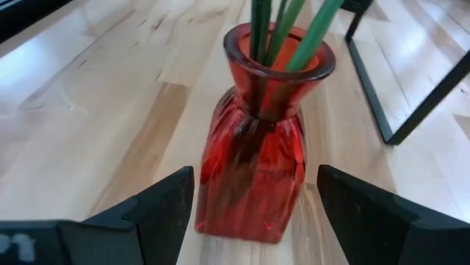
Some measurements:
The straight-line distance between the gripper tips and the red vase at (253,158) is 16 millimetres.
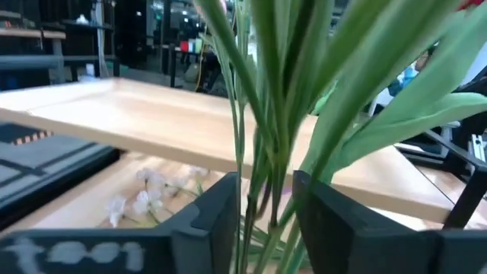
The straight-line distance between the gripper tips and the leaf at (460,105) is 90 millimetres.
